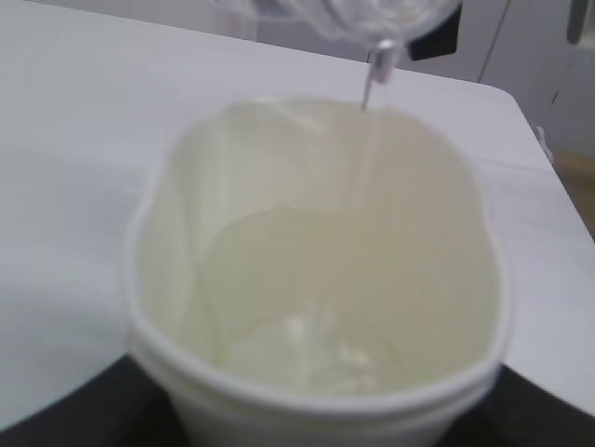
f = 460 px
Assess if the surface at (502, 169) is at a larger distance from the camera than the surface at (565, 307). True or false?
true
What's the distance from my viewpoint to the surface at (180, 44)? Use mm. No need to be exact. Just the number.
459
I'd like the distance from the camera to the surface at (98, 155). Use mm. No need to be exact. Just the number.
284
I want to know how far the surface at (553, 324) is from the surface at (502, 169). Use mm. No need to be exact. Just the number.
147
